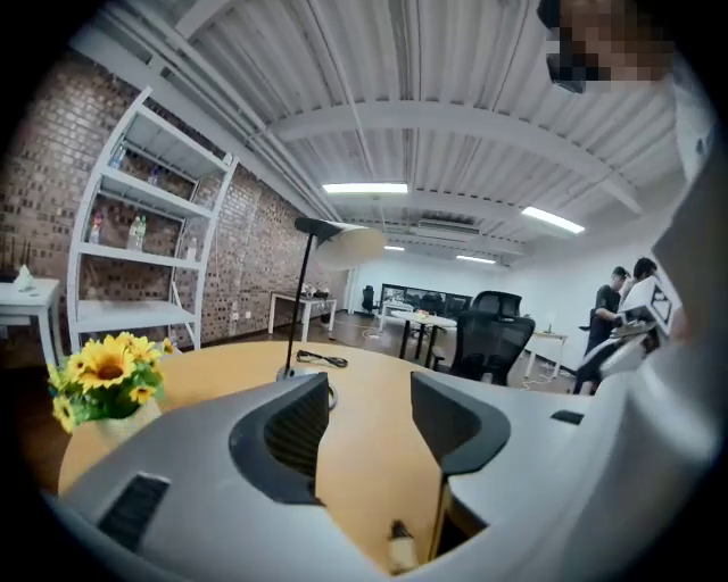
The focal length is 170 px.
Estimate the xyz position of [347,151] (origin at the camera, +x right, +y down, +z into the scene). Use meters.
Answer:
(-0.300, -2.001, 2.166)

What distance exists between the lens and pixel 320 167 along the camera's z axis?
2.583 metres

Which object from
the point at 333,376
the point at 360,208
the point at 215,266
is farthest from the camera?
the point at 360,208

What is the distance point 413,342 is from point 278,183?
4107mm

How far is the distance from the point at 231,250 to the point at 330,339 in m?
2.191

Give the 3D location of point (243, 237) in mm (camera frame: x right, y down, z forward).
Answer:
(-1704, -676, 2023)

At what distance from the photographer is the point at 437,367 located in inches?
47.86

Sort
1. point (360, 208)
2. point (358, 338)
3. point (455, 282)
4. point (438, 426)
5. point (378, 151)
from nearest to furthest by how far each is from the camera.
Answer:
1. point (438, 426)
2. point (378, 151)
3. point (358, 338)
4. point (360, 208)
5. point (455, 282)

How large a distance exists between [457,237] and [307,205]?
140.13 inches

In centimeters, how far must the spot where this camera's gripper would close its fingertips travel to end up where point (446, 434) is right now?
5.9

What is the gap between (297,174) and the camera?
2.279 meters

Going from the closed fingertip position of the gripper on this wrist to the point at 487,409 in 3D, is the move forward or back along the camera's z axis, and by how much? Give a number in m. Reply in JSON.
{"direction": "back", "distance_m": 0.054}

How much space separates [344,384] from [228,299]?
2273 mm

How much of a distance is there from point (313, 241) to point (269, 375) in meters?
3.830

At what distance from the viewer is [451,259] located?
192.69 inches

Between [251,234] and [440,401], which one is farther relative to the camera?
[251,234]

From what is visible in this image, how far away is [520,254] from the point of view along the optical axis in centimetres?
388.7

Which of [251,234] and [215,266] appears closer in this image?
[215,266]

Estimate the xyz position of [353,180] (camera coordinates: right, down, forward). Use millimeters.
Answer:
(-270, -1979, 2906)

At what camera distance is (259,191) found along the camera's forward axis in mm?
2102

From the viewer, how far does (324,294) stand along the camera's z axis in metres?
3.181

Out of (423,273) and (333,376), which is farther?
(423,273)

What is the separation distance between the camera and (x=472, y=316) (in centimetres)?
92.1

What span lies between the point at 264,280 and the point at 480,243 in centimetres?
521.4

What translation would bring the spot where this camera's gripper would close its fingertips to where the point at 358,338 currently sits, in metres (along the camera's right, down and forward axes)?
(-0.192, 1.048, 3.403)

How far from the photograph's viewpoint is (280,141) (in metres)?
1.683

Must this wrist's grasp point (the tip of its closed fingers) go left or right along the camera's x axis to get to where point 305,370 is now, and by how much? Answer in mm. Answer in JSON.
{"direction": "left", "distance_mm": 207}
